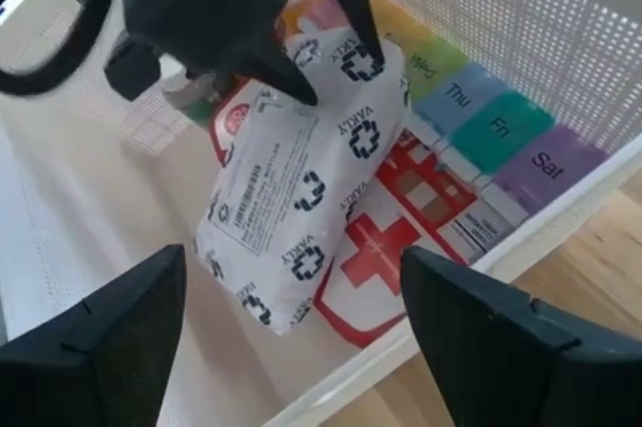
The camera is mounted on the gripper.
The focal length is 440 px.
Would a small move of the gripper to the camera's right take it farther from the red pouch at (385, 260)?
no
Of the two sideways gaps around the pill organizer at (493, 119), is the gap to the left border the smaller one?
no
To measure how far the red pouch at (385, 260) is from the gripper, holding the tape's zero end at the red pouch at (385, 260), which way would the tape run as seen from the camera, left or right?
left
